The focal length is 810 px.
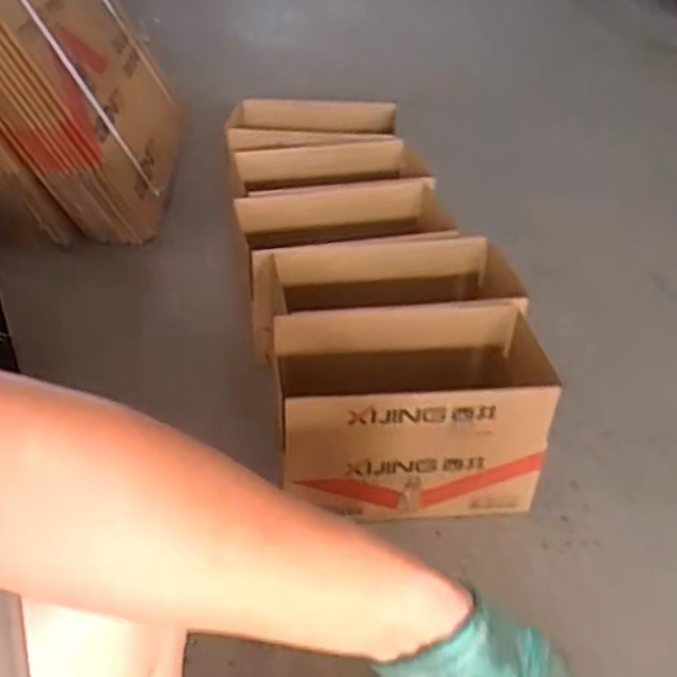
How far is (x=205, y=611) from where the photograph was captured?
0.39m

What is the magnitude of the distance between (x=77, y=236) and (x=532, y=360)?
37.56 inches

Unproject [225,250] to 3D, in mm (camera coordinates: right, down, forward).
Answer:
(-244, -185, 1713)

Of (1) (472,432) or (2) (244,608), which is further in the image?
(1) (472,432)

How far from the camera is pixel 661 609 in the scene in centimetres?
99.7

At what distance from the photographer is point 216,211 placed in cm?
169.7

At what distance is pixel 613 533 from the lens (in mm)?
1093

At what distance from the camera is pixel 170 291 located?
1.74 metres

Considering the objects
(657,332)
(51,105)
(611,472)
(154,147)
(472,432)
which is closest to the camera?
(472,432)

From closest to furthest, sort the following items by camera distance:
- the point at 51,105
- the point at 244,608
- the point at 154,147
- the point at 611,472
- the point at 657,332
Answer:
the point at 244,608 → the point at 611,472 → the point at 657,332 → the point at 51,105 → the point at 154,147

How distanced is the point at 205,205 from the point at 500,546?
3.171 ft

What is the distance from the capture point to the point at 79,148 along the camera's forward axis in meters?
1.51

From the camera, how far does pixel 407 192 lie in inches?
54.33

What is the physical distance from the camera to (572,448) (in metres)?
1.20

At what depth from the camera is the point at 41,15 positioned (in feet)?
4.96

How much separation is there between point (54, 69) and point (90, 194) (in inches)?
9.14

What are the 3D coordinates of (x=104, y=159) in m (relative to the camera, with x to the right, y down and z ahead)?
(-0.456, -0.346, 1.548)

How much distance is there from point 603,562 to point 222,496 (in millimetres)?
807

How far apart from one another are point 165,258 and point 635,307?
0.94 m

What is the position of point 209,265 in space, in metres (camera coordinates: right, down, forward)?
(-0.281, -0.156, 1.729)

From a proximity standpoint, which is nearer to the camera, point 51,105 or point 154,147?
point 51,105

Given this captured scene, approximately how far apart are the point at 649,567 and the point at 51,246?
121.2cm

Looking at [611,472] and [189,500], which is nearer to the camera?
[189,500]
